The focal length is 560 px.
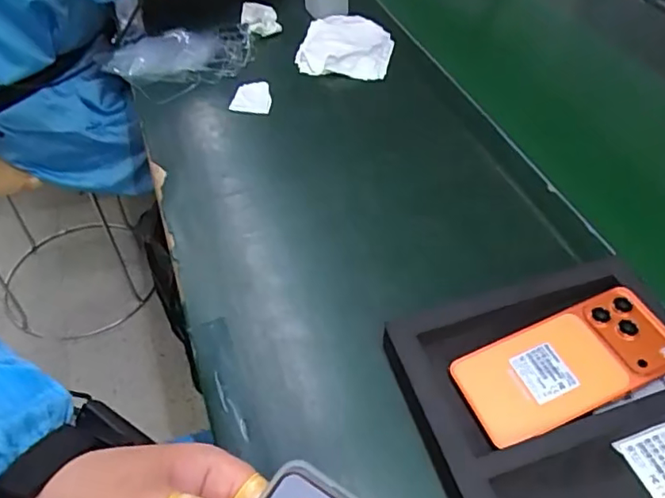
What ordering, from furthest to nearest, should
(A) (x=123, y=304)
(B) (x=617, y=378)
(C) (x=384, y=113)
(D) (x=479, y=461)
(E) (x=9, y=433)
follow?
(A) (x=123, y=304), (C) (x=384, y=113), (B) (x=617, y=378), (D) (x=479, y=461), (E) (x=9, y=433)

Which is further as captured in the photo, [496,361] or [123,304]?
[123,304]

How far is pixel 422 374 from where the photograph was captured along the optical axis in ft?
1.40

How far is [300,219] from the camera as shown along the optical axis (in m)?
0.58

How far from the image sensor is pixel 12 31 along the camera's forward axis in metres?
0.85

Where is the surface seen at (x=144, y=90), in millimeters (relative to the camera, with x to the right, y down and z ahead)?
(-236, -200, 714)

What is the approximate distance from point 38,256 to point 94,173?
56.4 cm

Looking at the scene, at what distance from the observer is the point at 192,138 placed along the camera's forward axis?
66.4 cm

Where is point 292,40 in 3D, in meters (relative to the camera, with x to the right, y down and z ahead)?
(-0.055, -0.285, 0.770)

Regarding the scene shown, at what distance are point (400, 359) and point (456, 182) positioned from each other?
23.6 centimetres

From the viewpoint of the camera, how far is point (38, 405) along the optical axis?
0.31 m

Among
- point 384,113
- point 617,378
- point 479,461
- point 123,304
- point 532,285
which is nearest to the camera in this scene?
point 479,461

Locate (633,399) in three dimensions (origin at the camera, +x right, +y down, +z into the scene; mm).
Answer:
(216, 108, 400)

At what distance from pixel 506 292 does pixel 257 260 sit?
0.756 ft

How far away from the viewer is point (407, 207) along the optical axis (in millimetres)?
579

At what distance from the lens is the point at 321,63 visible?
2.374 ft

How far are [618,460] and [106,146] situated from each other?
2.972 feet

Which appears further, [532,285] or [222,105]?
[222,105]

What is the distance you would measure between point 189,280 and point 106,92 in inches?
22.95

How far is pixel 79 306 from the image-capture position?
1.41 meters

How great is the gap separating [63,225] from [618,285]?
1.37m

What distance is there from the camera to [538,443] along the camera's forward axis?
0.38 m
